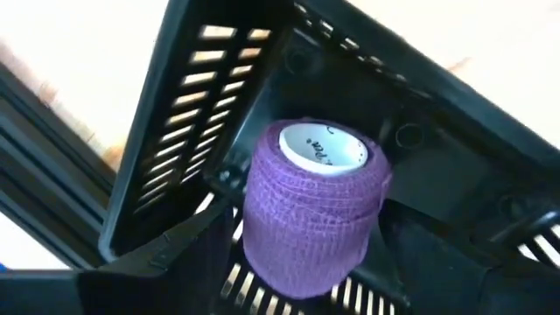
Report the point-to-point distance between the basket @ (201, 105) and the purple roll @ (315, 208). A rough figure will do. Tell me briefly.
Somewhere around 2 inches.
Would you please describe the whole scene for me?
A roll of purple, textured wrap with a white core sits in a black plastic basket with slotted sides. Dark gripper fingers reach in from the bottom of the view. The surface around the basket is pale and brightly lit.
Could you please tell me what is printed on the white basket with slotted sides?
The basket is black, not white.
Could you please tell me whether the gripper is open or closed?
The gripper is open, with its two fingers apart.
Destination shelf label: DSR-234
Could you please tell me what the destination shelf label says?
The destination shelf label is DSR-234.
